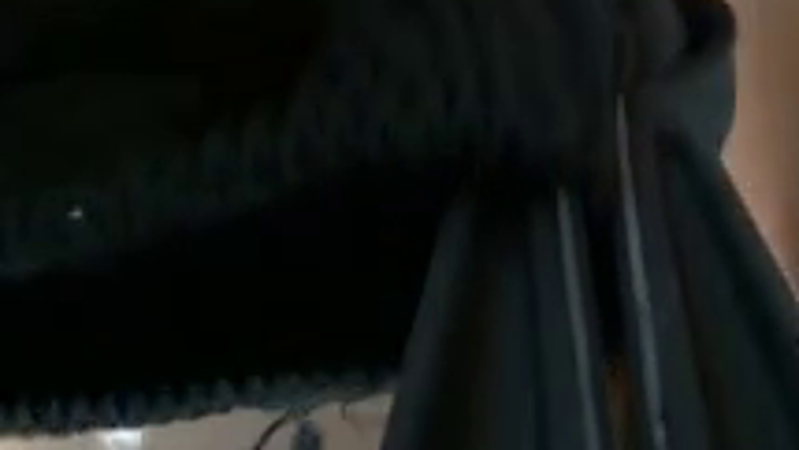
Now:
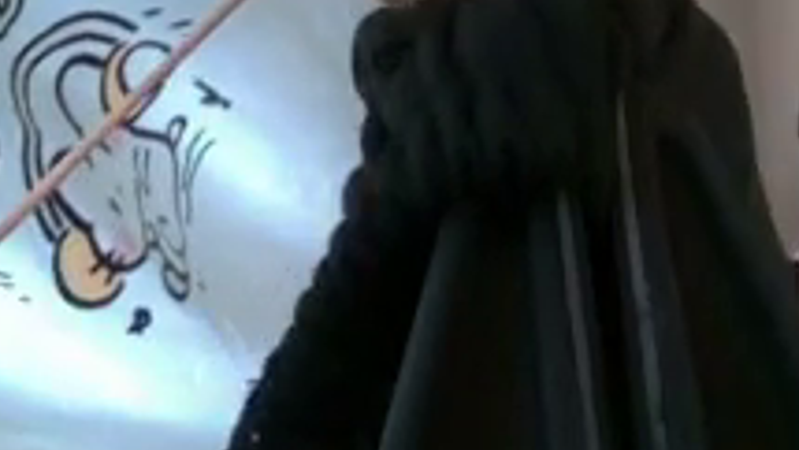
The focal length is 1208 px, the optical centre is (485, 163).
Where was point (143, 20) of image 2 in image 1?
out of view
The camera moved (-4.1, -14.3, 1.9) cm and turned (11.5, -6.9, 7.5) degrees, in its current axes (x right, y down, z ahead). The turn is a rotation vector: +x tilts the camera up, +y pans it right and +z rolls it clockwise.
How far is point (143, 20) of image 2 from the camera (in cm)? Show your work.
Match in image 1: out of view, so can't triangulate
Depth ≈ 59.9 cm
